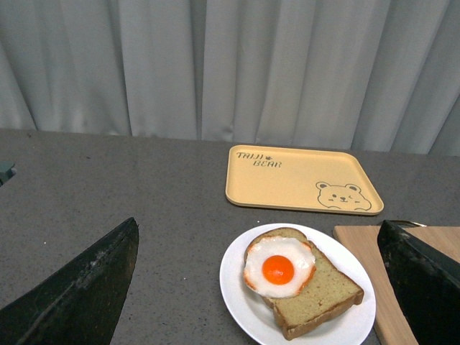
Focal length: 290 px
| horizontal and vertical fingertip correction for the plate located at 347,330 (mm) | right 128; down 255 |
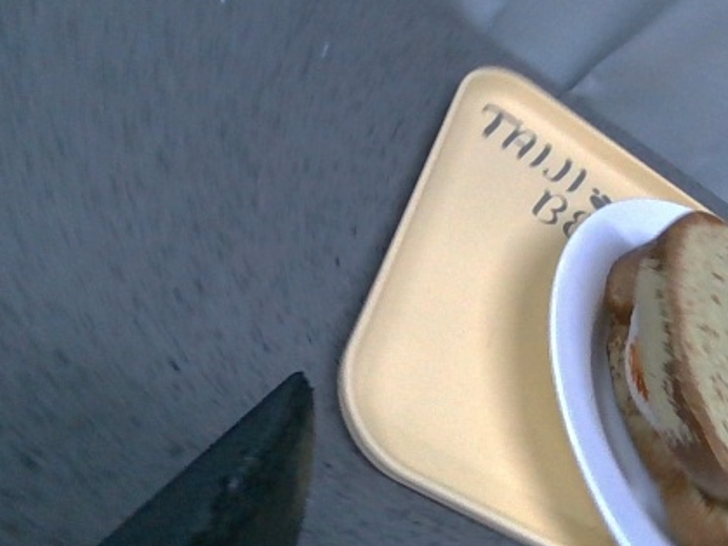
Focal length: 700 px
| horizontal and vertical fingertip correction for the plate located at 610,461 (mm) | right 43; down 111 |
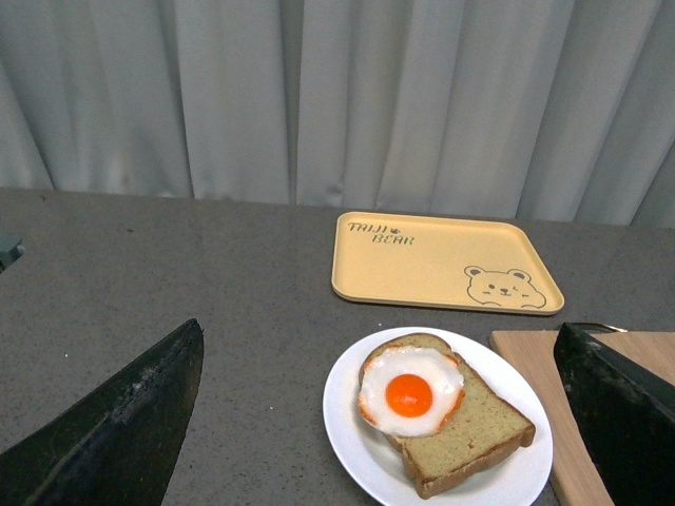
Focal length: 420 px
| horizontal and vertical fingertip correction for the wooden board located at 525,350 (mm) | right 202; down 257 |
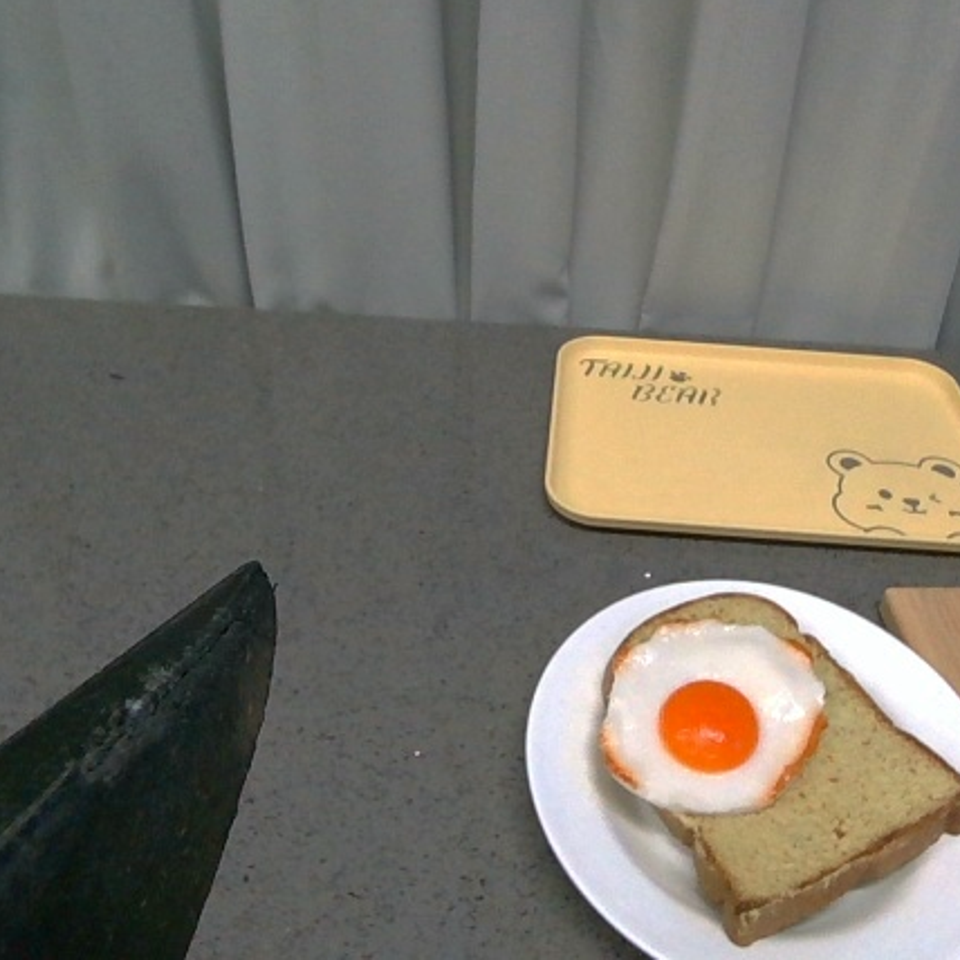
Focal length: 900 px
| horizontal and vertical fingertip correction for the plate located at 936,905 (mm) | right 132; down 253 |
